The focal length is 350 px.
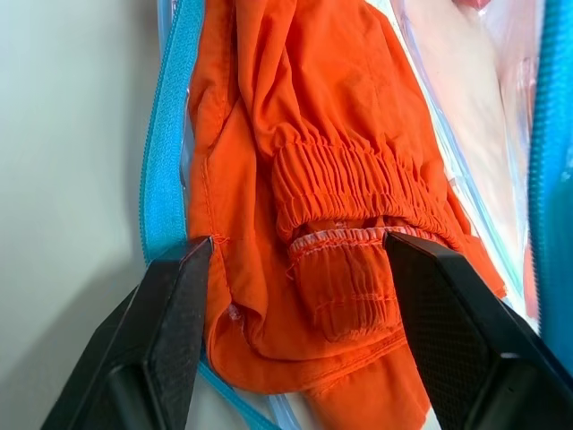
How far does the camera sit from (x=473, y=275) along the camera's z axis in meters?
0.071

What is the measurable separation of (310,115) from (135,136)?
0.061 meters

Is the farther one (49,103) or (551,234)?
(49,103)

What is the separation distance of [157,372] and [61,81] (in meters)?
0.094

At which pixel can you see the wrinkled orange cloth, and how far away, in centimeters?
(304, 152), 11.8 centimeters

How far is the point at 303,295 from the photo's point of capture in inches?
4.12

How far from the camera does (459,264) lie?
7.4 centimetres

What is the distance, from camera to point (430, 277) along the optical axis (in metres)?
0.076

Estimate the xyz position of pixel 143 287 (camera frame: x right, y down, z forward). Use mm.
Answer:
(-26, 14, 68)

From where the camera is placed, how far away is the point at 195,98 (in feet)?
0.378

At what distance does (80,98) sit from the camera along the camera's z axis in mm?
108

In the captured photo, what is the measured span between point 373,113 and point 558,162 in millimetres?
85

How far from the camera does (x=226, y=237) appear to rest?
4.13 inches

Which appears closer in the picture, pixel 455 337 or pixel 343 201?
pixel 455 337

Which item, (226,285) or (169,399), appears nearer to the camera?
(169,399)

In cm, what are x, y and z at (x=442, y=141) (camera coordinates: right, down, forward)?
(14.0, -6.3, 30.2)

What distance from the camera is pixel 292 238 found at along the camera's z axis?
112 millimetres

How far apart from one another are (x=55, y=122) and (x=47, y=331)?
0.058 meters
